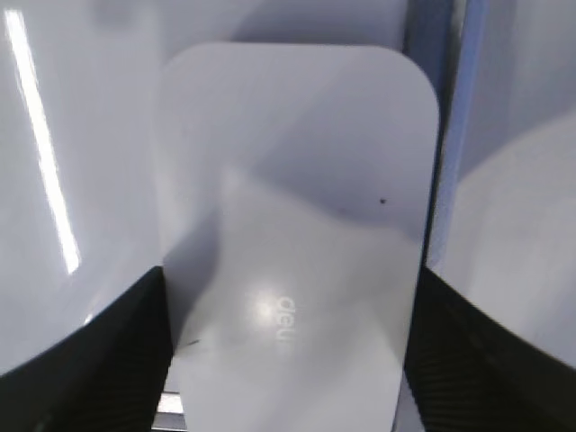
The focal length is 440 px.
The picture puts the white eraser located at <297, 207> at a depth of 4.0 inches.
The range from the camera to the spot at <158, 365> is 4.1 inches.
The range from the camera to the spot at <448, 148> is 5.0 inches.
